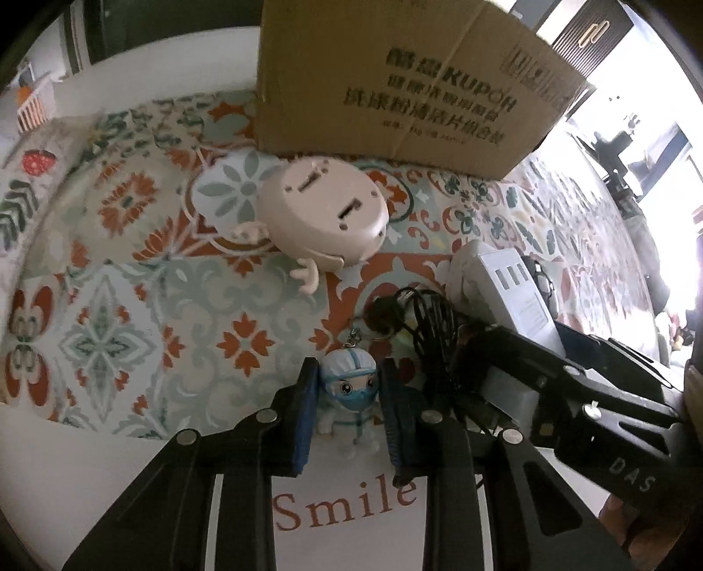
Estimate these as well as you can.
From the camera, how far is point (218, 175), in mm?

Roughly 154 mm from the viewpoint.

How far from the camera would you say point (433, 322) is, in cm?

That's 13.5 cm.

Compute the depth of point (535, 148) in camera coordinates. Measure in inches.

About 6.7 in from the camera.

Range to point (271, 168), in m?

About 0.166 m from the camera.

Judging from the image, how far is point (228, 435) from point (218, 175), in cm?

It comes to 15.8 cm.

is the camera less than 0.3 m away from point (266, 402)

yes

